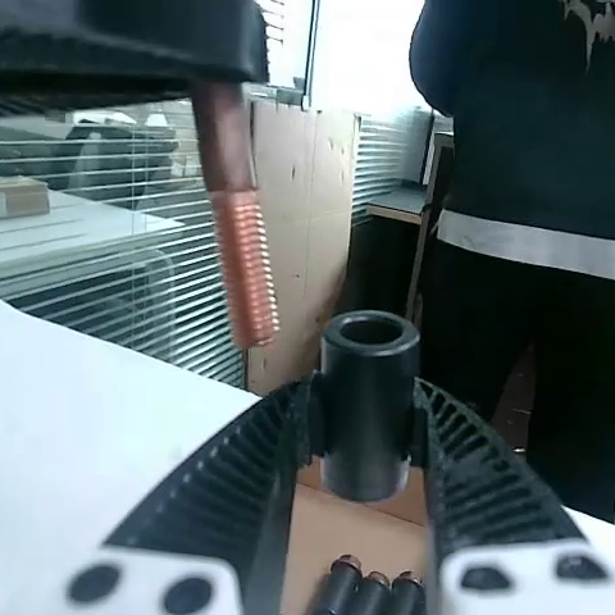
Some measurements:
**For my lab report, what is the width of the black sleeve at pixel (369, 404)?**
0.022 m

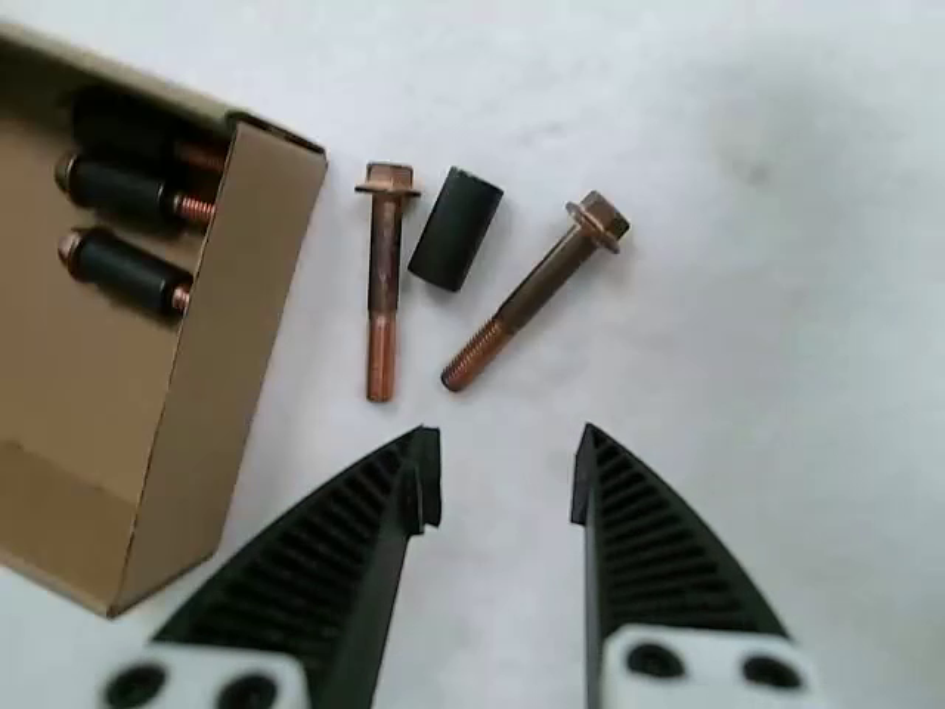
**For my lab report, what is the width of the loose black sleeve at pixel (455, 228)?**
0.018 m

